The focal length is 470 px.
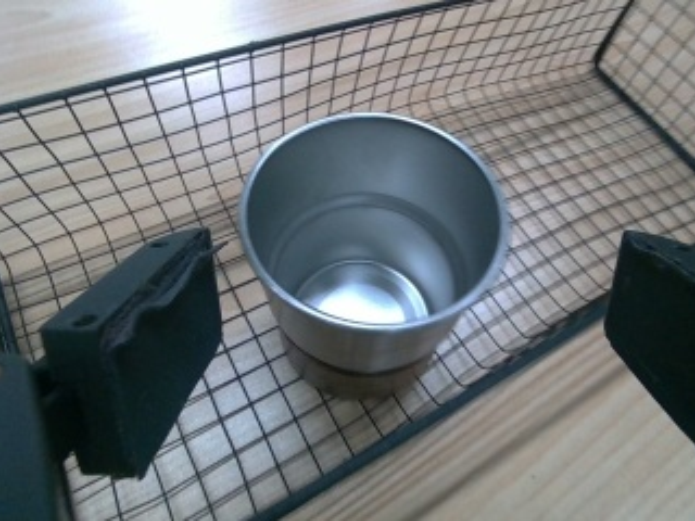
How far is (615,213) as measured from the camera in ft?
0.820

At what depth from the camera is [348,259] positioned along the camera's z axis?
0.208 metres

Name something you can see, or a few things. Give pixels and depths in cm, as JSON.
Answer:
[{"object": "cup", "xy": [376, 250], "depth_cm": 20.3}, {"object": "basket", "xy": [576, 140], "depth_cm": 27.6}]

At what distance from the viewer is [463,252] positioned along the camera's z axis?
0.167 m

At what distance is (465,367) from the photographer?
0.665 ft

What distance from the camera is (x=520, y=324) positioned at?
0.214m

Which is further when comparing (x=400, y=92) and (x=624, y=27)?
(x=624, y=27)

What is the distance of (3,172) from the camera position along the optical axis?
0.240 meters

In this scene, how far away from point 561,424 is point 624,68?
0.257 meters

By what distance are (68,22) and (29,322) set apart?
0.650 ft

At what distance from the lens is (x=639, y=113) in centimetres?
28.9

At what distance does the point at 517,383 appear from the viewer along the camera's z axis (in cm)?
20.0

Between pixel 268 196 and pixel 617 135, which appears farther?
pixel 617 135

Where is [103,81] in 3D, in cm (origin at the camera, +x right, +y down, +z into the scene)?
(-8.0, -5.9, 16.1)

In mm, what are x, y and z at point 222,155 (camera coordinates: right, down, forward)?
(-65, -55, 252)

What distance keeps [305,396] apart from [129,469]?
12.7 centimetres

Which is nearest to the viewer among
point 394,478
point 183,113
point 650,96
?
point 394,478

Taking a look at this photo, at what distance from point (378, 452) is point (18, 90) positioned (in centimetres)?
28.1
